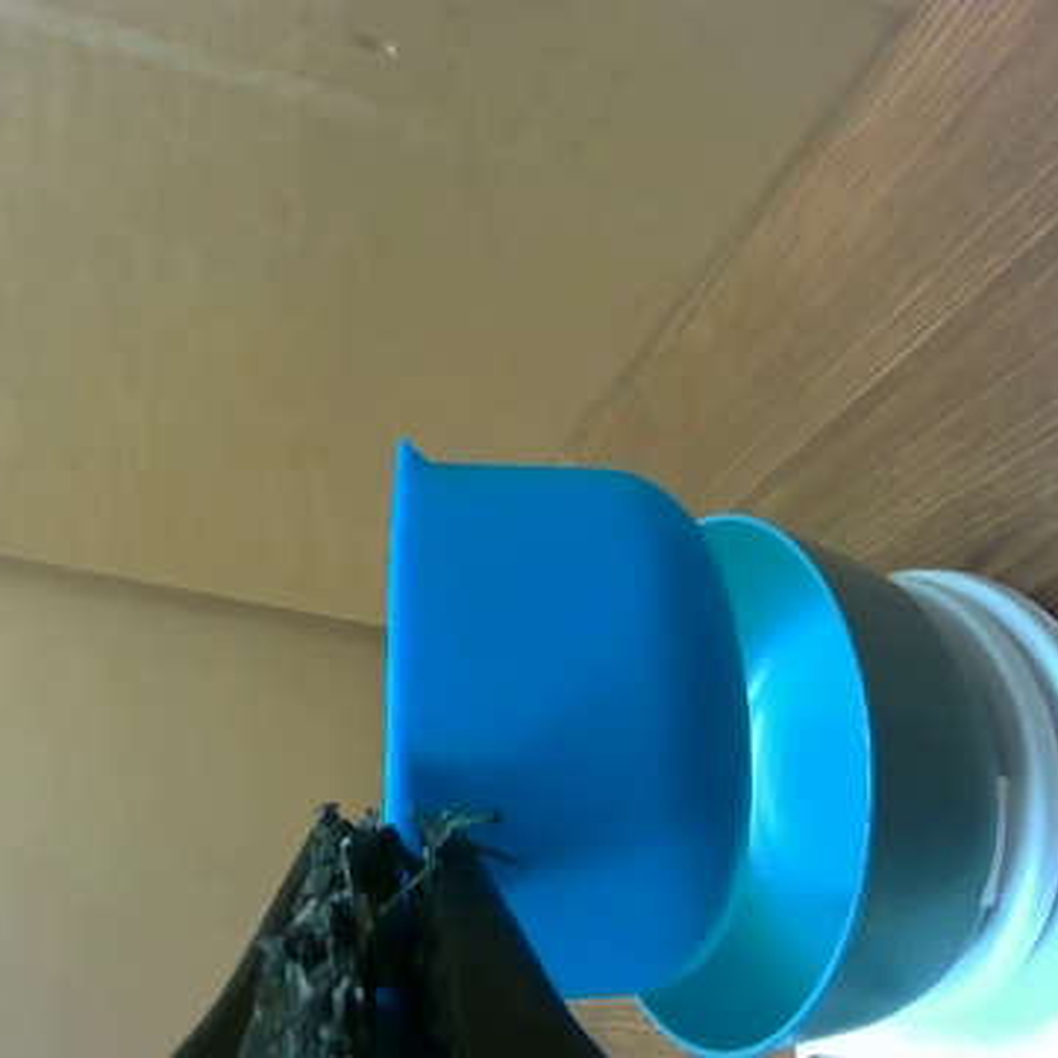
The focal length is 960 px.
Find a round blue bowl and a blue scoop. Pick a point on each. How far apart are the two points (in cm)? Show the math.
Round blue bowl: pixel (856, 900), depth ≈ 22.6 cm
Blue scoop: pixel (571, 715), depth ≈ 9.9 cm
Difference across the image ≈ 11.3 cm
Depth difference = 22.6 - 9.9 = 12.7 cm
Distance = sqrt(difference across the image^2 + depth difference^2) = sqrt(11.3^2 + 12.7^2) = 17.0 cm
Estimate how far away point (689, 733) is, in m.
0.100
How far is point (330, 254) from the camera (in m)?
0.579
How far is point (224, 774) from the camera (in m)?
0.982
